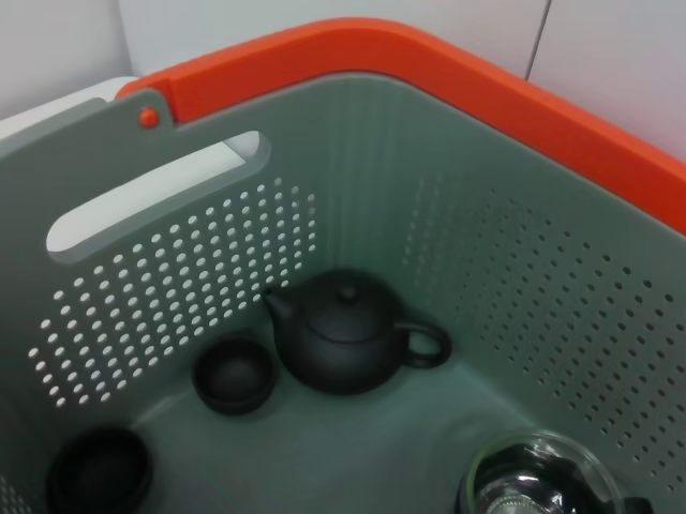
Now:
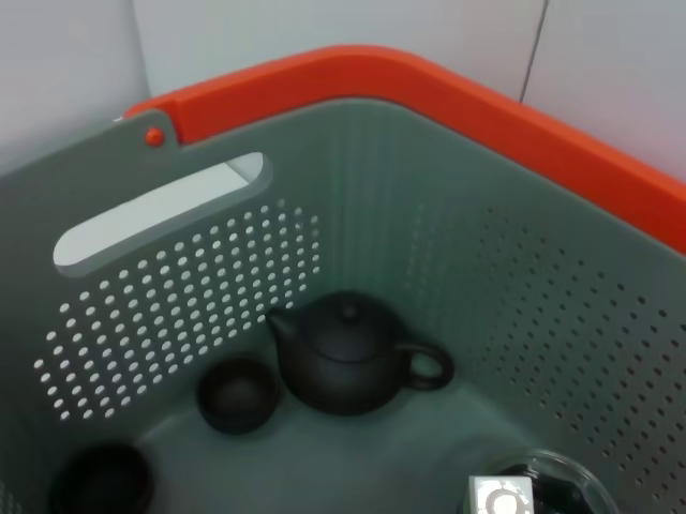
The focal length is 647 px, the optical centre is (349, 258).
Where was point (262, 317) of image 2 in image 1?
[257, 296]
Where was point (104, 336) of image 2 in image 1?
[99, 322]
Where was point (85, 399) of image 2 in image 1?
[80, 385]
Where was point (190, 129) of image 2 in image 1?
[185, 108]
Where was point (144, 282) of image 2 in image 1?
[138, 266]
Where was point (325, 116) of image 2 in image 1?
[324, 92]
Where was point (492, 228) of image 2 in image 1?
[495, 209]
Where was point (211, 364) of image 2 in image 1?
[207, 345]
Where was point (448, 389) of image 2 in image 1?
[446, 366]
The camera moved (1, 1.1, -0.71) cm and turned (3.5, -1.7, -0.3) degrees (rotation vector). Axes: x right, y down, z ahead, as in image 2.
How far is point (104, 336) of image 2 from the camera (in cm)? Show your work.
Same point in image 1: (99, 322)
Lens distortion: small
Corrected for the turn = (99, 322) rotated by (-3.5, 1.7, 0.3) degrees = (119, 360)
Parallax in y = 360 − 336 = 24 px
Pixels from centre = 360 − 258 = 102 px
Depth = (focal length × move down − pixels from centre × move ahead) / parallax = (647 × 1.1 − 102 × (-0.71)) / 24 = (711.7 − (-72.42)) / 24 = 784.12 / 24 = 32.7 cm
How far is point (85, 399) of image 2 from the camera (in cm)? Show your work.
Same point in image 1: (80, 385)
Lens distortion: small
Corrected for the turn = (80, 385) rotated by (-3.5, 1.7, 0.3) degrees = (98, 423)
Parallax in y = 423 − 399 = 24 px
Pixels from centre = 423 − 258 = 165 px
Depth = (focal length × move down − pixels from centre × move ahead) / parallax = (647 × 1.1 − 165 × (-0.71)) / 24 = (711.7 − (-117.15)) / 24 = 828.85 / 24 = 34.5 cm
